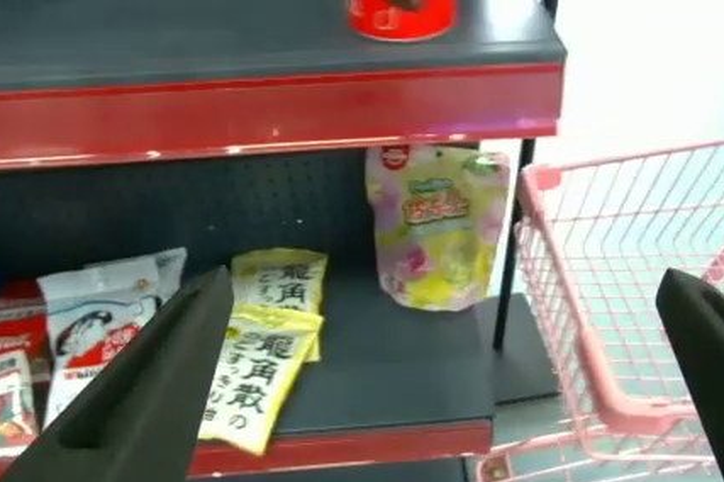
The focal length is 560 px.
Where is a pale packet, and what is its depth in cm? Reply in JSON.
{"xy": [438, 221], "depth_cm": 66.3}
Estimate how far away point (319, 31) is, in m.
0.314
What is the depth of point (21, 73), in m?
0.295
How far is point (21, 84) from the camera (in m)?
0.293
